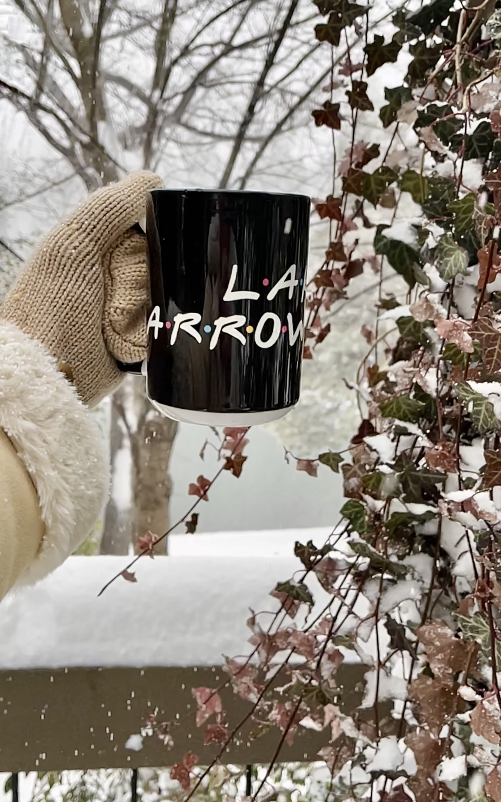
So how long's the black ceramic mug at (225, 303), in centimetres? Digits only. 11.8
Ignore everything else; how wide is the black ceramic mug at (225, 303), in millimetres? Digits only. 77
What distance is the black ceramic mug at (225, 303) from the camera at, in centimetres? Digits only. 39.0
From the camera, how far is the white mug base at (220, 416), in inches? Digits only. 15.8
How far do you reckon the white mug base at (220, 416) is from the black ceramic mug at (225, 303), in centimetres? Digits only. 5.9
